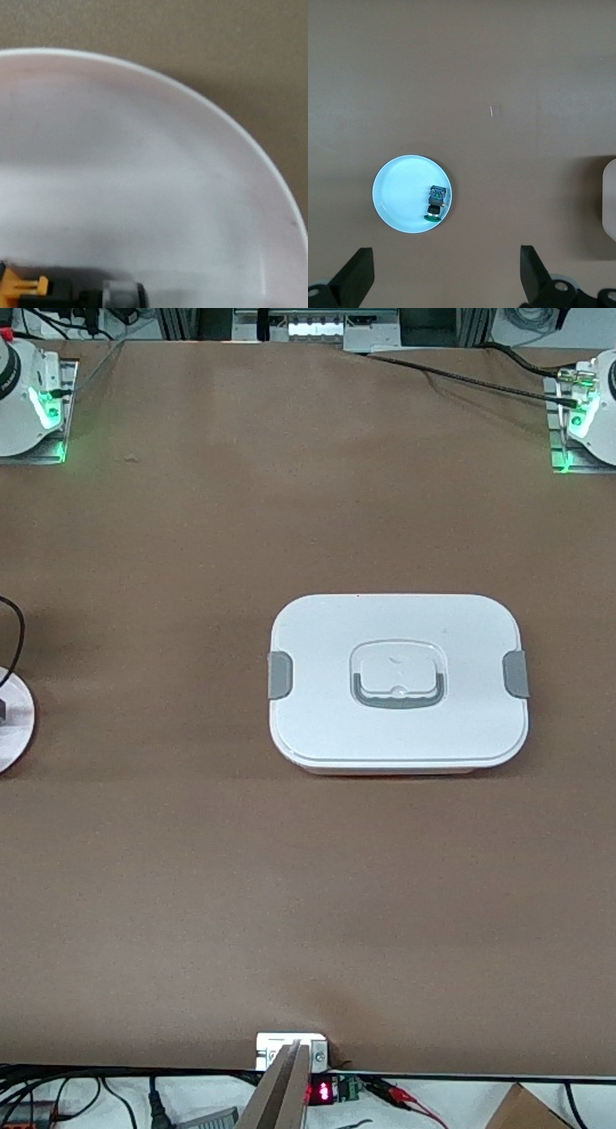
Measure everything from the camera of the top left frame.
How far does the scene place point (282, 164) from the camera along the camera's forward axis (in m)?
0.165

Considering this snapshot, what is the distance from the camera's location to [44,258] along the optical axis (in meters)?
0.153

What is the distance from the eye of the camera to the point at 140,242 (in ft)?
0.519

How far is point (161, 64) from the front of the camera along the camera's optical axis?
14.9 centimetres

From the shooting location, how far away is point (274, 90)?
159mm

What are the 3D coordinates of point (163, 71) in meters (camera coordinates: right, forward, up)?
(0.003, 0.149, 0.028)

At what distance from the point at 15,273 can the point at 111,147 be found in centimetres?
5.5

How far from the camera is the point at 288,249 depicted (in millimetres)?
157

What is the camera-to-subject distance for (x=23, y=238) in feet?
0.490

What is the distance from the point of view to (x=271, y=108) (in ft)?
0.524

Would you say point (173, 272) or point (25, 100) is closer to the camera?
point (25, 100)

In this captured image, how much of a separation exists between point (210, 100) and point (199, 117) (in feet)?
0.038

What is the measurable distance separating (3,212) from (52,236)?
0.019 metres

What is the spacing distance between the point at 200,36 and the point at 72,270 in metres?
0.093

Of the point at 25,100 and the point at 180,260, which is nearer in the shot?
the point at 25,100

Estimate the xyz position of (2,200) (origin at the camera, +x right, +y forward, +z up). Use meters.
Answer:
(-0.052, 0.145, -0.016)

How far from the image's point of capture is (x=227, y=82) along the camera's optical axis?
0.507 ft

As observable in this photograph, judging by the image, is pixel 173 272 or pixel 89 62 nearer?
pixel 89 62

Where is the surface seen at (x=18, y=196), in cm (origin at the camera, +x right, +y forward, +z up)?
(-4.7, 14.6, -1.5)

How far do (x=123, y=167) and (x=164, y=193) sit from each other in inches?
0.68

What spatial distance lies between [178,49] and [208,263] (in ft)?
0.255
